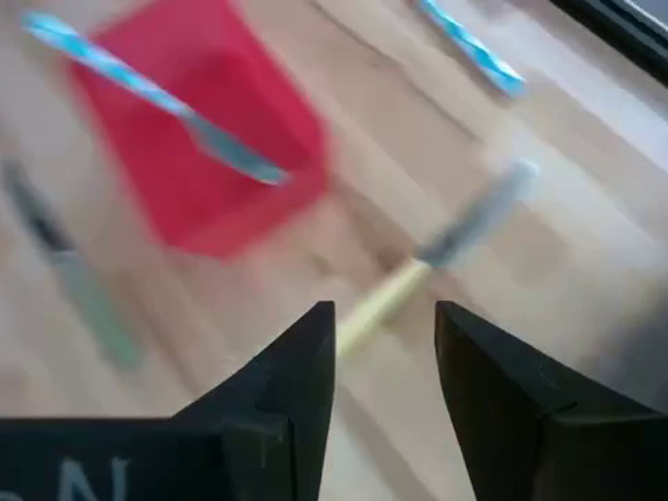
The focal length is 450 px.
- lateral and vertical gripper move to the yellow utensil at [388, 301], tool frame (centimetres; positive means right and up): [1, -8]
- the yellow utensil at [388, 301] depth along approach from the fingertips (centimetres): 18
